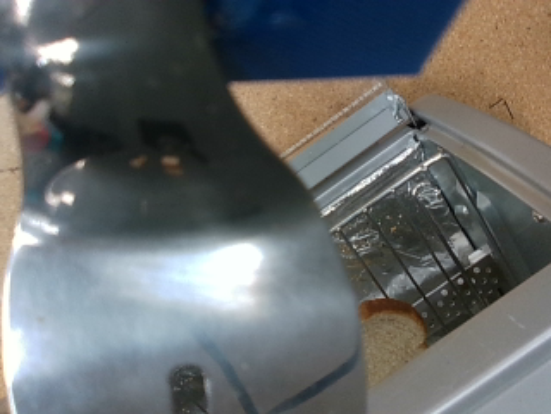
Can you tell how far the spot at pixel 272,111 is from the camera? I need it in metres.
Looks like 0.392 metres.
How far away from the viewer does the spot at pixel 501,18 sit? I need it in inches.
The camera is 15.6 inches from the spot at pixel 501,18.
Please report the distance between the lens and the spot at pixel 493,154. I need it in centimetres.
The depth is 25.5 centimetres.
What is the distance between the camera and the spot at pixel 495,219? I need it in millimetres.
Around 311 millimetres.
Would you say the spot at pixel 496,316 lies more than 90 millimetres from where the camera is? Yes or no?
yes
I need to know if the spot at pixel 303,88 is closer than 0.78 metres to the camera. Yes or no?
yes
